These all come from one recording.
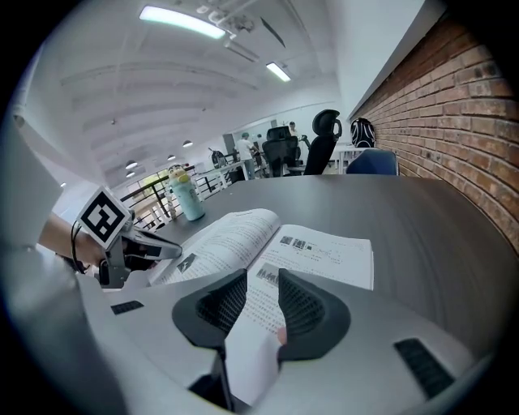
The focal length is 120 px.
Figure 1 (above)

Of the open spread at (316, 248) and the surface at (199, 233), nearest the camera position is the open spread at (316, 248).
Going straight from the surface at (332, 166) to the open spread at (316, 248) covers 438.9 cm.
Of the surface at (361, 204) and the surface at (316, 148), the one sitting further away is the surface at (316, 148).
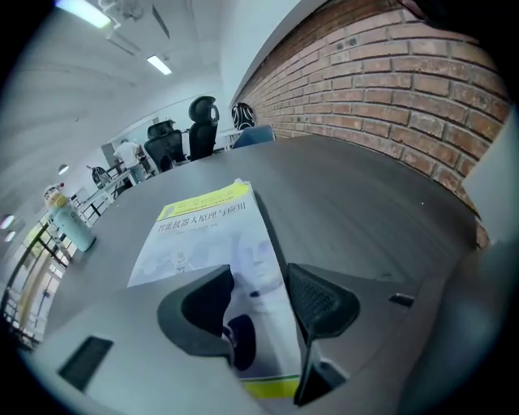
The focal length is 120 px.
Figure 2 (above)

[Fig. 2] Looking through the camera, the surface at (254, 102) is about 148.0 cm away.
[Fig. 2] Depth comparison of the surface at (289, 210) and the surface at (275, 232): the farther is the surface at (289, 210).
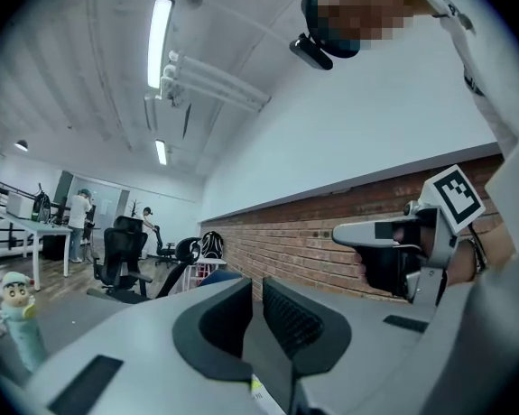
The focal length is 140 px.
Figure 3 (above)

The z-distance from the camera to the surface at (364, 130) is 51.0 cm.
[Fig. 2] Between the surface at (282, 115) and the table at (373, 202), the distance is 110.9 cm.
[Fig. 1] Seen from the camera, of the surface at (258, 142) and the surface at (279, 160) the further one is the surface at (258, 142).
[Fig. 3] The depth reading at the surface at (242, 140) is 208.0 cm.
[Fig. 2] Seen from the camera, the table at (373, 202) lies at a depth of 16.3 cm.
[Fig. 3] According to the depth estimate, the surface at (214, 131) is 267.1 cm from the camera.
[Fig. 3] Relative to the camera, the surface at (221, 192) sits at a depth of 238.8 cm.
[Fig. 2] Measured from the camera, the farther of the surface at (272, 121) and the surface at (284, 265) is the surface at (272, 121).
